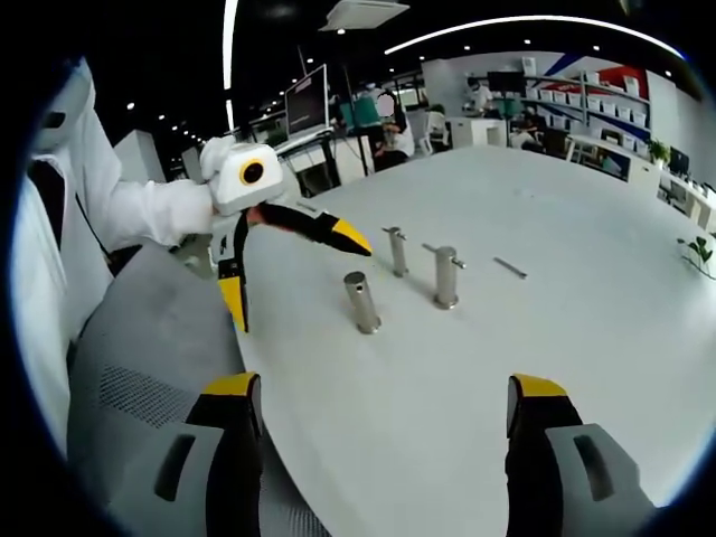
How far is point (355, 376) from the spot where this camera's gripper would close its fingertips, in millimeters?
79

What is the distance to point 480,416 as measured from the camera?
0.14 m

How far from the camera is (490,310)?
0.22 meters

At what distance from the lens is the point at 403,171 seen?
0.69 m

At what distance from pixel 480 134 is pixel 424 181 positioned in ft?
11.15

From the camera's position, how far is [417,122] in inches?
106.02

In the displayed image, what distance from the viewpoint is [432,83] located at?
414.2 centimetres

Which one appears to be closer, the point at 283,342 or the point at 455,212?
the point at 283,342

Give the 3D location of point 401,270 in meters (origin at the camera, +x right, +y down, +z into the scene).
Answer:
(0.034, -0.004, 0.289)

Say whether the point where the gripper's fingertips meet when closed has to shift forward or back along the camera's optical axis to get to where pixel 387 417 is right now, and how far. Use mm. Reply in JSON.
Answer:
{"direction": "forward", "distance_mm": 35}

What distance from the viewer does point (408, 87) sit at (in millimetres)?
4328

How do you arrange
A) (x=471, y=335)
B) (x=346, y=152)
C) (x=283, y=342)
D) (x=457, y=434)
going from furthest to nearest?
(x=346, y=152)
(x=283, y=342)
(x=471, y=335)
(x=457, y=434)

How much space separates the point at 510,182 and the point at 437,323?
48.0 centimetres

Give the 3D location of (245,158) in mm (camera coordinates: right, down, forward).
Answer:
(-121, -108, 180)

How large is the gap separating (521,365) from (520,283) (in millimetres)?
109

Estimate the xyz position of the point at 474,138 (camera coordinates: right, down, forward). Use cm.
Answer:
(152.9, -204.1, 292.1)

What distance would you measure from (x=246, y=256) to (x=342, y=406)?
1.252ft

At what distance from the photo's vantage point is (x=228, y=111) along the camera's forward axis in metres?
3.33

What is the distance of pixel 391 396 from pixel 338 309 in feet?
0.41

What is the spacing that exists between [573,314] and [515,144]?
456.4cm

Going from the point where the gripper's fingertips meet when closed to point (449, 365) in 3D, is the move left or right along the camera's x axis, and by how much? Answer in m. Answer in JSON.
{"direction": "right", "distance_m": 0.061}

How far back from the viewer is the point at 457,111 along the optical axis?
169.46 inches

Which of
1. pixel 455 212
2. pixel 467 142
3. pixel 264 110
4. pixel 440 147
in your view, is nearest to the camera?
pixel 455 212

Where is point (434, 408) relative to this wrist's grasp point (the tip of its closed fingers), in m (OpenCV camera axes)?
(0.043, 0.044, 0.033)

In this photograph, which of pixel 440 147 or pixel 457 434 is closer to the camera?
pixel 457 434

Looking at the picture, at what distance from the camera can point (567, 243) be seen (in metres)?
0.27

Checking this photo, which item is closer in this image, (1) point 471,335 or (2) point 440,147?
(1) point 471,335
